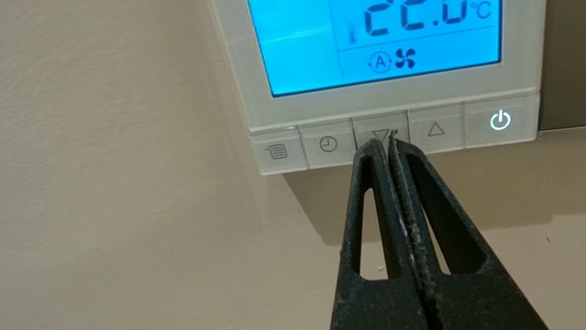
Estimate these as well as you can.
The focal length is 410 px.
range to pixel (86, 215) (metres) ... 0.161
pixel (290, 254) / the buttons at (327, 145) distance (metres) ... 0.057
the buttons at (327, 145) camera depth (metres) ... 0.118
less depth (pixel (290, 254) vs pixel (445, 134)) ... pixel (445, 134)
